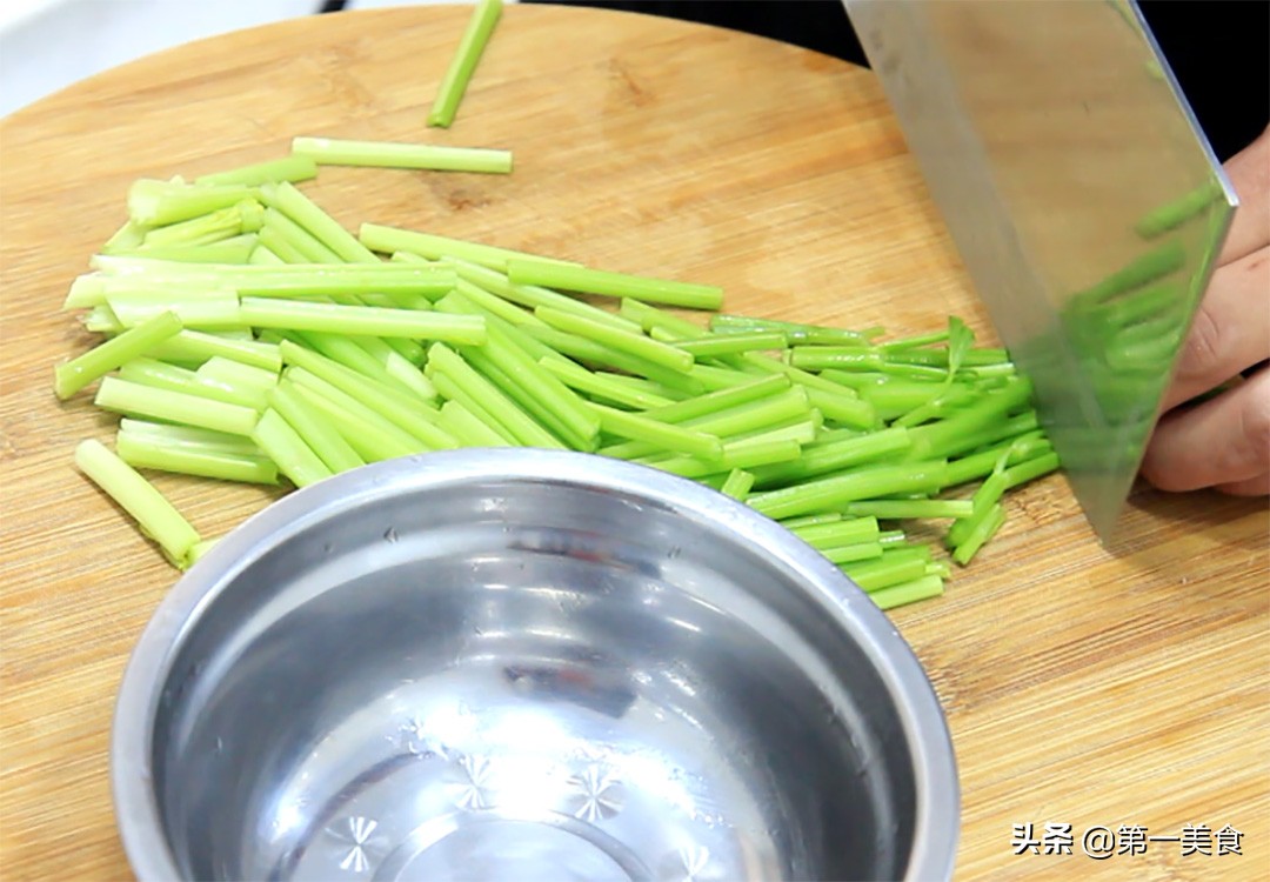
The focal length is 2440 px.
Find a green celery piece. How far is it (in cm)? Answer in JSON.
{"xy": [138, 500], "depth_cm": 48.0}
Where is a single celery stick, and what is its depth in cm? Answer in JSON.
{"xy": [361, 320], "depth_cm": 50.7}
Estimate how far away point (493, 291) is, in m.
0.528
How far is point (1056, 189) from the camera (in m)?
0.505
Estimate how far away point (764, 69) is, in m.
0.601
